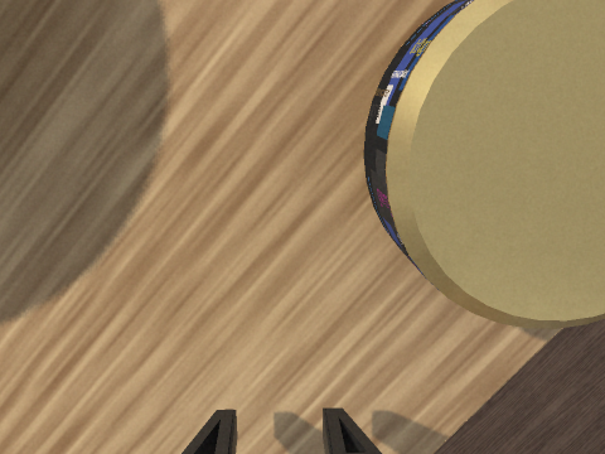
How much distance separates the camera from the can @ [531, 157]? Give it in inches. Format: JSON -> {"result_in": 5.0}
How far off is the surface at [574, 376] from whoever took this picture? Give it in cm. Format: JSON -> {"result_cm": 103.2}
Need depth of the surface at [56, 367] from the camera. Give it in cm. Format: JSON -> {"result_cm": 16.8}
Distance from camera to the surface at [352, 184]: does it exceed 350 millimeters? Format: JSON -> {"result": false}
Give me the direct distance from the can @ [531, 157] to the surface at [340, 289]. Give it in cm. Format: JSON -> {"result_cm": 6.7}
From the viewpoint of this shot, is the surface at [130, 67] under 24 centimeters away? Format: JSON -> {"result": true}
